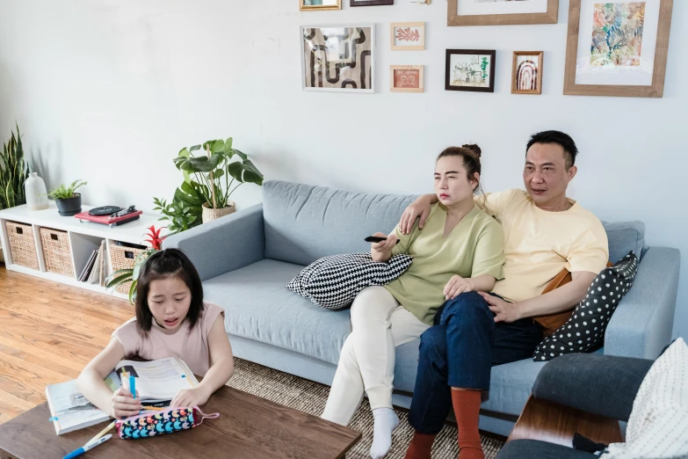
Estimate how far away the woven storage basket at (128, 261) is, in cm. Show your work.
Opposite edges: (124, 244), (124, 294)
Real span: about 28.8 cm
Apparent span = 294 - 244 = 50 px
Focal length: about 640 px
Depth = focal length * real span / apparent span = 640 * 28.8 / 50 = 368.6 cm
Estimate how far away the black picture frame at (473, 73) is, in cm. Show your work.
Opposite edges: (445, 70), (494, 70)
Real span: about 21.5 cm
Apparent span = 494 - 445 = 49 px
Depth = focal length * real span / apparent span = 640 * 21.5 / 49 = 280.8 cm
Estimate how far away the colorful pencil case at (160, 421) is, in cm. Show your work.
Opposite edges: (117, 431), (218, 412)
Real span: about 25.3 cm
Apparent span = sqrt((218 - 117)^2 + (431 - 412)^2) = 103 px
Depth = focal length * real span / apparent span = 640 * 25.3 / 103 = 157.2 cm
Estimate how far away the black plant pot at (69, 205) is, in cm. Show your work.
Opposite edges: (55, 203), (81, 203)
Real span: about 16.4 cm
Apparent span = 81 - 55 = 26 px
Depth = focal length * real span / apparent span = 640 * 16.4 / 26 = 403.7 cm
